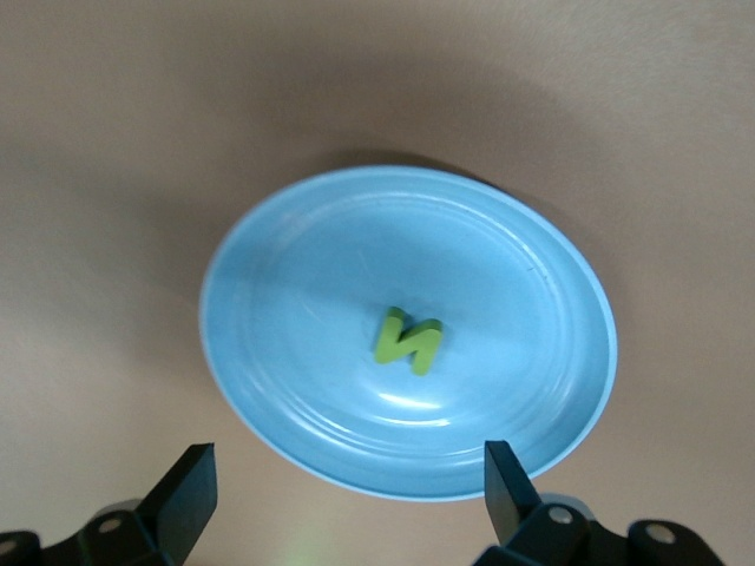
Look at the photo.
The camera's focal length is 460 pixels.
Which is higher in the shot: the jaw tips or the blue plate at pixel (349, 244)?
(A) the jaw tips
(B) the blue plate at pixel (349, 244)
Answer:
(B) the blue plate at pixel (349, 244)
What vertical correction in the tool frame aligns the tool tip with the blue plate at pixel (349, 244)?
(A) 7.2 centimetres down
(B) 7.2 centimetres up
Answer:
(B) 7.2 centimetres up
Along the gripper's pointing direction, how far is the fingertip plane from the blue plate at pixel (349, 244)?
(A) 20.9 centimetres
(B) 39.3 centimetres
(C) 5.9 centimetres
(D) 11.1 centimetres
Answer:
(C) 5.9 centimetres
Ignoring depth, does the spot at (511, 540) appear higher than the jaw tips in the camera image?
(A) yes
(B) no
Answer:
(B) no
